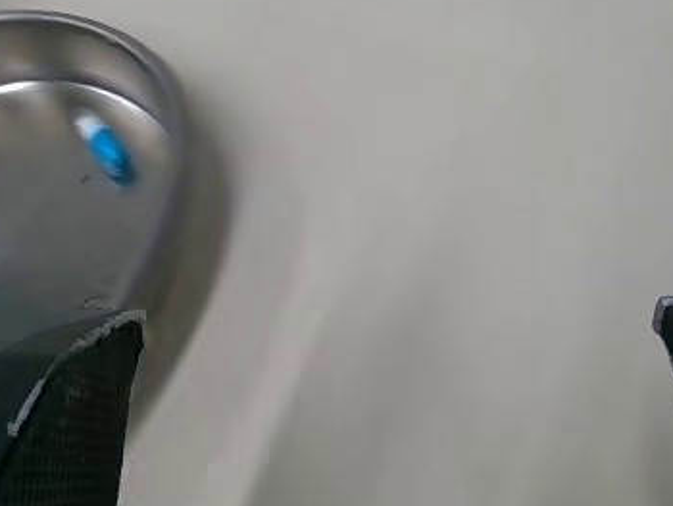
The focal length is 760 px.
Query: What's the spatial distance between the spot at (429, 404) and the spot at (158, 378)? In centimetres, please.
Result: 6
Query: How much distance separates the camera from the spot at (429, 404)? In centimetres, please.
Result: 15
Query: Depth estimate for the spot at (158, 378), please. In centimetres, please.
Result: 15
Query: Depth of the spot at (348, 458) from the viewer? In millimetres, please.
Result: 141
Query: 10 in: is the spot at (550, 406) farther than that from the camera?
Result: no
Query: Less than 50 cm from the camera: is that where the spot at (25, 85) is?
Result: yes
